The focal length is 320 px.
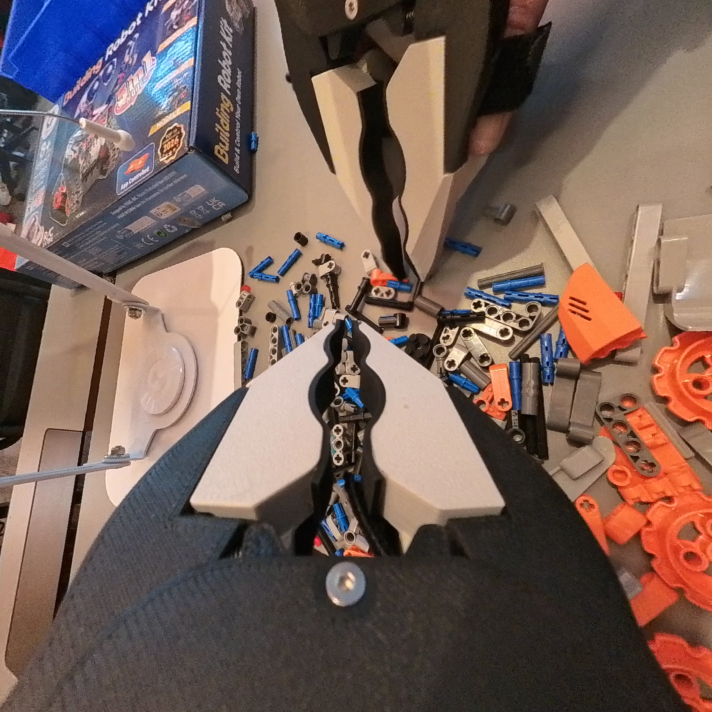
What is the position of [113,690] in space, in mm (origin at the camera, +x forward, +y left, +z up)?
(38, 30, -41)

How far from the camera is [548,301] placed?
15.8 cm

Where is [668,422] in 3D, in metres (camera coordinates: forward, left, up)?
(0.131, -0.123, -0.027)

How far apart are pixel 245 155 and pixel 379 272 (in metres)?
0.178

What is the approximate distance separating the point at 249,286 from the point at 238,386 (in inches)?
3.26

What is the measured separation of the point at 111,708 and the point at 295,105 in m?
0.348

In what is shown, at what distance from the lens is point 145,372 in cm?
29.0

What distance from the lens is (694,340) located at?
0.424ft

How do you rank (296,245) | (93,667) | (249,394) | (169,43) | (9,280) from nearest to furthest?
(93,667) < (249,394) < (296,245) < (169,43) < (9,280)

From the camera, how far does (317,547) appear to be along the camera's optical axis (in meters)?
0.193

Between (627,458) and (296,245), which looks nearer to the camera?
(627,458)

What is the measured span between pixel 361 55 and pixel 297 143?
14.2 centimetres

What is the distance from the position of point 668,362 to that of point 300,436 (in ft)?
0.491

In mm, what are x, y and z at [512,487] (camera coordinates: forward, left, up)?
(68, -32, -27)

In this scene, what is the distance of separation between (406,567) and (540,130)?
0.220 meters

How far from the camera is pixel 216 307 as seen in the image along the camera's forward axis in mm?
272

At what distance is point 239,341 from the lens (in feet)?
0.809

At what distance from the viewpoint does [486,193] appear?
0.608 ft

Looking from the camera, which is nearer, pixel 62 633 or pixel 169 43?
pixel 62 633

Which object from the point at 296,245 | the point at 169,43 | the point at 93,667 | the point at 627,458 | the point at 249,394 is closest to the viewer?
the point at 93,667

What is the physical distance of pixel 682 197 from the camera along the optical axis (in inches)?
5.70

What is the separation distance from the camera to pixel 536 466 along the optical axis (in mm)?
73

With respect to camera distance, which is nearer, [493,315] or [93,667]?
[93,667]
